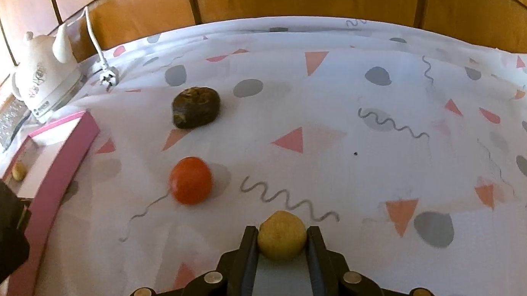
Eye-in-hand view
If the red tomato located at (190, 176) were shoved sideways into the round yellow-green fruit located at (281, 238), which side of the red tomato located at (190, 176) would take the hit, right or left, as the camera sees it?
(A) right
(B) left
A

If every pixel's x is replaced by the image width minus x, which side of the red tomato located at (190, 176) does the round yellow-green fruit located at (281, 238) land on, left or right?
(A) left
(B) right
A

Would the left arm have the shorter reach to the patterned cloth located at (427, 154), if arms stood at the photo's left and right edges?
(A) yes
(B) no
B

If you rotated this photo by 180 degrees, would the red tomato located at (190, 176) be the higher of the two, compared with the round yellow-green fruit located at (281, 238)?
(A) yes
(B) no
B

